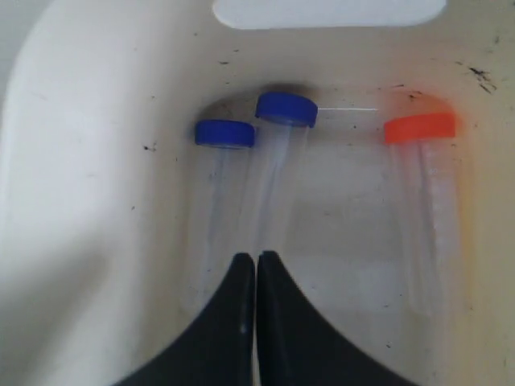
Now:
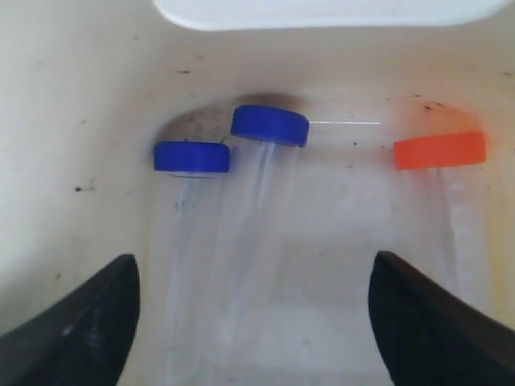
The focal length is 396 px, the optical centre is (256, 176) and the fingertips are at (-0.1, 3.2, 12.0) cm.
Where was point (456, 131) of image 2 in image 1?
[432, 112]
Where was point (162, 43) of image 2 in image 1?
[212, 39]
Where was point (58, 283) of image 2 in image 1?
[132, 213]
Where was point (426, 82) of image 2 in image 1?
[405, 73]
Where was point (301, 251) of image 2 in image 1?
[311, 212]
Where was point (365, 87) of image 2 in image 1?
[360, 77]
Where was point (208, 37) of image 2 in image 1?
[245, 34]
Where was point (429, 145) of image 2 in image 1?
[410, 123]
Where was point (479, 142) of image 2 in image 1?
[450, 121]
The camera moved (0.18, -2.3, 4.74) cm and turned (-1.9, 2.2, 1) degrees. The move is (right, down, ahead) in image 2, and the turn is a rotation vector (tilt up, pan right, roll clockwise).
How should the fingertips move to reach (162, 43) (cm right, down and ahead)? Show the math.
In image 1: (212, 39)
Lens distortion: small
Corrected for the turn = (212, 39) rotated by (1.9, -2.2, -1) degrees = (193, 24)
Parallax in x = 193 - 162 = 31 px
Pixels from centre = 193 - 256 = -63 px
Depth = (focal length · move right - pixels from centre · move ahead) / parallax = (396 · 0.18 - (-63) · 4.74) / 31 = (71.28 - (-298.62)) / 31 = 369.9 / 31 = 11.9 cm
Right of the camera = (x - centre x) · depth / focal length = (162 - 256) · 11.9 / 396 = -2.8 cm
Down from the camera = (y - centre y) · depth / focal length = (43 - 176) · 11.9 / 396 = -4.0 cm
From the fingertips = (right, down, depth) - fingertips = (-2.8, -4.0, 11.9) - (-0.1, 3.2, 12.0) = (-2.7, -7.2, -0.1) cm
Would closing now pinch that exact spot? no
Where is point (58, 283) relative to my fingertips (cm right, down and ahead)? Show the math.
In image 1: (132, 213)
Lens distortion: small
Corrected for the turn = (132, 213) rotated by (1.9, -2.2, -1) degrees = (116, 202)
Parallax in y = 202 - 283 = -81 px
Pixels from centre = 202 - 176 = 26 px
Depth = (focal length · move down - pixels from centre · move ahead) / parallax = (396 · (-2.3) - 26 · 4.74) / (-81) = (-910.8 - 123.24) / (-81) = -1034.04 / (-81) = 12.8 cm
Right of the camera = (x - centre x) · depth / focal length = (58 - 256) · 12.8 / 396 = -6.4 cm
Down from the camera = (y - centre y) · depth / focal length = (283 - 176) · 12.8 / 396 = 3.5 cm
From the fingertips = (right, down, depth) - fingertips = (-6.4, 3.5, 12.8) - (-0.1, 3.2, 12.0) = (-6.3, 0.3, 0.8) cm
Would closing now pinch that exact spot? no
